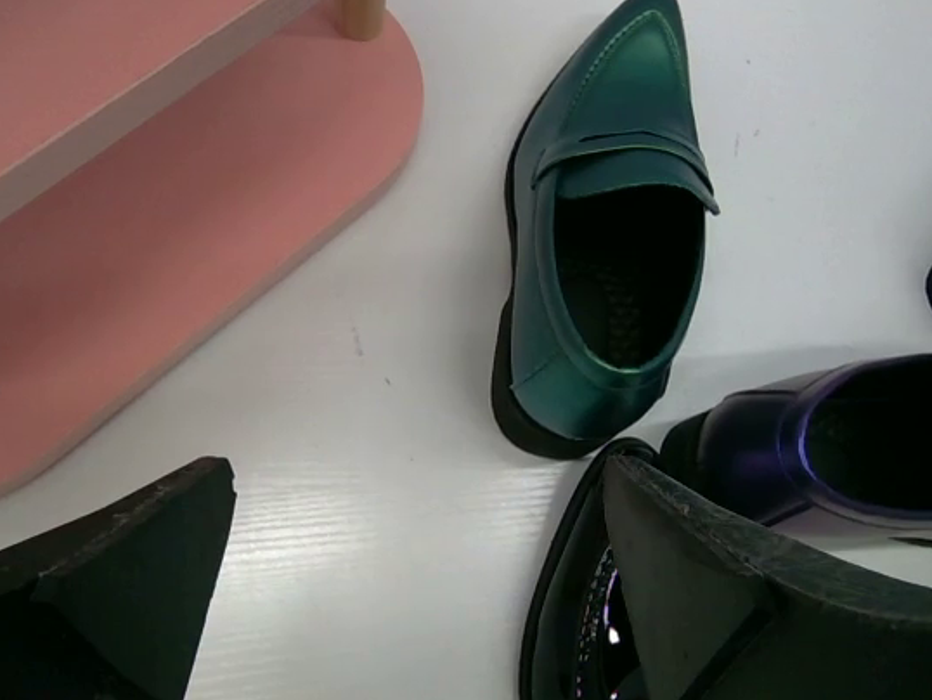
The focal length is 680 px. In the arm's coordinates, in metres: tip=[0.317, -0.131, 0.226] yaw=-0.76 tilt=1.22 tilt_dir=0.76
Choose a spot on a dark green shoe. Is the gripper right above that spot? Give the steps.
Dark green shoe: at (608, 186)
Where the gripper would land: (381, 558)
Gap right in the picture ≈ 0.100 m
Gap up in the picture ≈ 0.164 m
Picture right, in the arm's axes = (cos(yaw), sin(yaw)) = (cos(-0.76), sin(-0.76)) = (0.725, -0.689)
Picture up, in the arm's axes = (-sin(yaw), cos(yaw)) = (0.689, 0.725)
Move = gap right × picture right + gap up × picture up = 0.100 × (0.725, -0.689) + 0.164 × (0.689, 0.725) = (0.185, 0.050) m
Target = tip + move = (0.317, -0.131) + (0.185, 0.050) = (0.502, -0.081) m
Length of the move = √(0.185² + 0.050²) = 0.192 m
Lined up (within 0.02 m)? 0.192 ≥ 0.02, so no
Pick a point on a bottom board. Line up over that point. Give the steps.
Bottom board: at (54, 319)
Where the gripper would land: (381, 558)
Gap right in the picture ≈ -0.168 m
Gap up in the picture ≈ 0.113 m
Picture right, in the arm's axes = (cos(yaw), sin(yaw)) = (cos(-0.76), sin(-0.76)) = (0.725, -0.689)
Picture up, in the arm's axes = (-sin(yaw), cos(yaw)) = (0.689, 0.725)
Move = gap right × picture right + gap up × picture up = -0.168 × (0.725, -0.689) + 0.113 × (0.689, 0.725) = (-0.044, 0.198) m
Target = tip + move = (0.317, -0.131) + (-0.044, 0.198) = (0.273, 0.067) m
Length of the move = √((-0.044)² + 0.198²) = 0.203 m
Lined up to begin with (within 0.02 m)? 0.203 ≥ 0.02, so no
